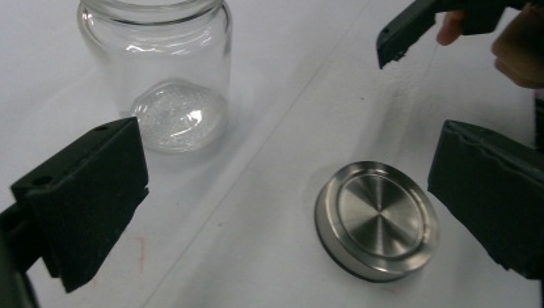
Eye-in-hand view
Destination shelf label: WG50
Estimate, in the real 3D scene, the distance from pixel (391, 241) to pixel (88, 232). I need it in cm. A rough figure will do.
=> approximately 15 cm
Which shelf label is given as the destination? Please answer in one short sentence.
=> The destination shelf label is WG50.
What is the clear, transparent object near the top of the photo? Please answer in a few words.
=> A glass jar.
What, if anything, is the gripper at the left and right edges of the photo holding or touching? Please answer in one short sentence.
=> The gripper is not holding or touching anything.
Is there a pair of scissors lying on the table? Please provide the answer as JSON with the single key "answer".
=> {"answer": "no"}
